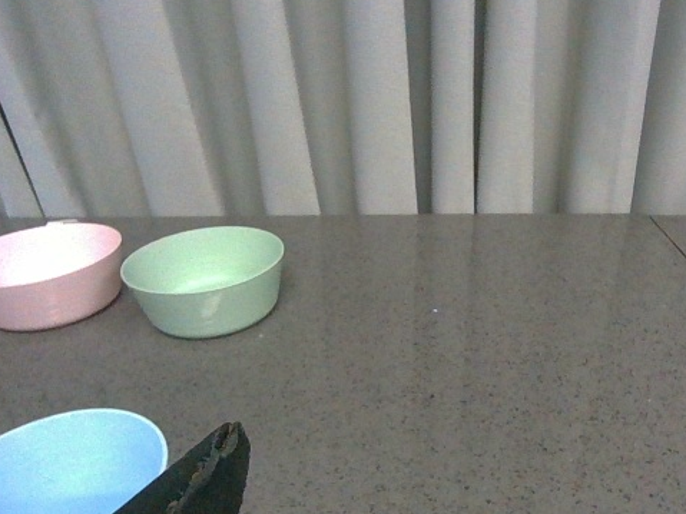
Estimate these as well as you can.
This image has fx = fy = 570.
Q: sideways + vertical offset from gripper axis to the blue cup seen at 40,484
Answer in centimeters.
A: 15.5 cm left; 10.1 cm down
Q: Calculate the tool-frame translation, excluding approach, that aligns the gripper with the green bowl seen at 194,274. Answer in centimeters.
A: 19.7 cm left; 14.8 cm down
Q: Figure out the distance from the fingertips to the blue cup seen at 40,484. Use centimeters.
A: 20.2 cm
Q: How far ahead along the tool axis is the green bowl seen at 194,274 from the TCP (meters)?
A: 0.354 m
